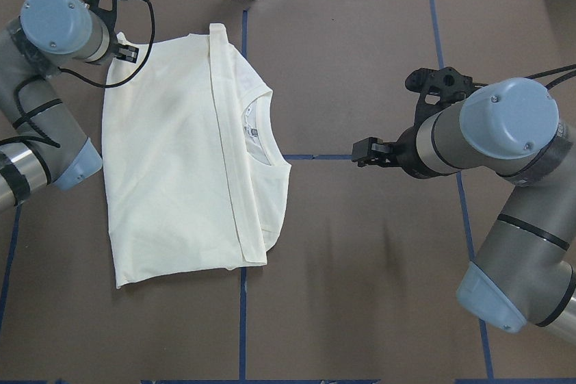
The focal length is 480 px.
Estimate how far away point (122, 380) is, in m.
0.756
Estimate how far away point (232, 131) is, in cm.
90.1
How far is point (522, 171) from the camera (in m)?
0.491
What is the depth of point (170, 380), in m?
0.759
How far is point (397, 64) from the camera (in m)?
0.979
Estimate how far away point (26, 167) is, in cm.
61.1
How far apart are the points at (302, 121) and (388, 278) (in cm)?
34.1
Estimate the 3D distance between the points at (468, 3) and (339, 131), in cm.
43.1
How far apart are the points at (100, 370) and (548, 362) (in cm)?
72.0
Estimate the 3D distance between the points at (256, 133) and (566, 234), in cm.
55.4
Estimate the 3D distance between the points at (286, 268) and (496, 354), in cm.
36.8
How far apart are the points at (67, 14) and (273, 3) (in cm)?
55.5
